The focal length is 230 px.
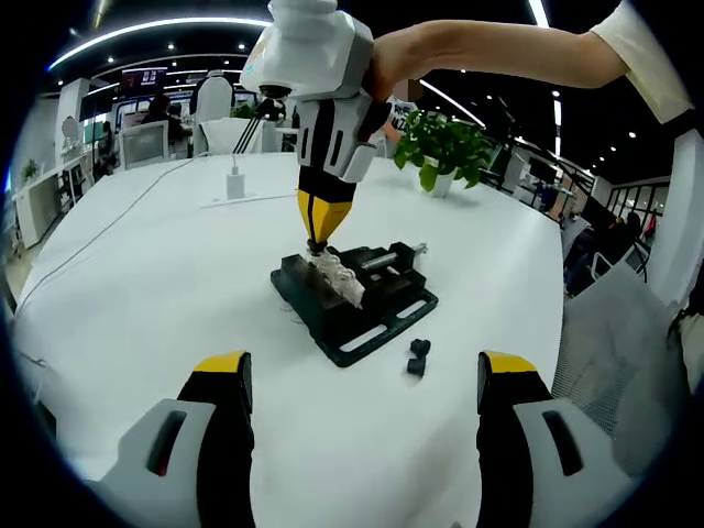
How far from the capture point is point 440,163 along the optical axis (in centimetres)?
66.5

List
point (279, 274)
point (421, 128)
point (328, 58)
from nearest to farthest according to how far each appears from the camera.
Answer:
point (328, 58) < point (279, 274) < point (421, 128)

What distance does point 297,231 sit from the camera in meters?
0.358

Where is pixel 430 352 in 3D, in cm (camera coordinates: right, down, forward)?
(6.8, 9.3, 20.3)

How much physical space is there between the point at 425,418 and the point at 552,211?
538.6 centimetres

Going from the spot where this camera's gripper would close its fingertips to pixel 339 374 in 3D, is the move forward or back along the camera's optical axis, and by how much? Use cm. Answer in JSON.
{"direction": "forward", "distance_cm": 5.3}

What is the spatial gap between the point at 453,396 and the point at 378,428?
73 mm

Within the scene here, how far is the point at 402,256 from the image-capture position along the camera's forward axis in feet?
0.902

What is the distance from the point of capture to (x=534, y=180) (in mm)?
3678

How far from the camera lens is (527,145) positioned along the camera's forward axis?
4.147 meters

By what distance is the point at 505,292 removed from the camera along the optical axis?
1.061ft

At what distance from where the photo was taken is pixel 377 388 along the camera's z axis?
0.163 m

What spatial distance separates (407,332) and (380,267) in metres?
0.077

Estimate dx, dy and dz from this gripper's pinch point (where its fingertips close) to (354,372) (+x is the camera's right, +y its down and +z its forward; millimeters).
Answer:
(-8, 36, 57)

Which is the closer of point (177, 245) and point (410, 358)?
point (410, 358)

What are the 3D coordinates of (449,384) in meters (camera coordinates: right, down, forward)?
(0.079, 0.114, 0.173)

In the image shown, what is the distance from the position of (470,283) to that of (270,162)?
798 mm

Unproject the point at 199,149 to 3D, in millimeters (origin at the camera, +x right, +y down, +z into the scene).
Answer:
(-686, -458, 745)

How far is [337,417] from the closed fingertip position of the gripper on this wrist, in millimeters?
62

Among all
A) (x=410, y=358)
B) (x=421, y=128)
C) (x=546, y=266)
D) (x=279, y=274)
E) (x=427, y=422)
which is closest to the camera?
(x=427, y=422)

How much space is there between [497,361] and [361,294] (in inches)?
4.94

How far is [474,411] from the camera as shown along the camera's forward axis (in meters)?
0.148

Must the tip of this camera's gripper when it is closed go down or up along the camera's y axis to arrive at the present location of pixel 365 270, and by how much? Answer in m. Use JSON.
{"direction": "up", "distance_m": 0.045}

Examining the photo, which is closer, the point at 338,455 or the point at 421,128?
the point at 338,455

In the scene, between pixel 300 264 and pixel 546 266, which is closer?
pixel 300 264

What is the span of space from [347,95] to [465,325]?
10.13 inches

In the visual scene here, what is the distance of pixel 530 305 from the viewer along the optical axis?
0.990 ft
